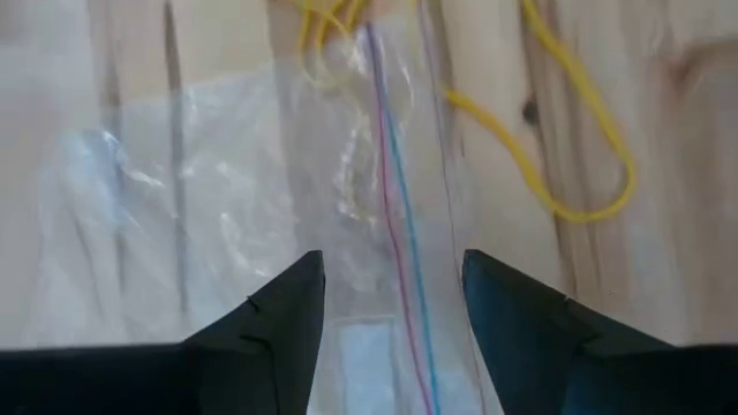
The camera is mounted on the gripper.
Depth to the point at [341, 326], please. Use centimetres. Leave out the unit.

14.9

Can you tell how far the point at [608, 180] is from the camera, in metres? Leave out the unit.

0.129

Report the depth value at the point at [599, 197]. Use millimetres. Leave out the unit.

130

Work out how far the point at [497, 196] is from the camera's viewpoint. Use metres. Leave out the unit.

0.137

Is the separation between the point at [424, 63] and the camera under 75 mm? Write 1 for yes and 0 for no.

0

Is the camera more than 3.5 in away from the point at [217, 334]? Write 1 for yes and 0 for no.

0

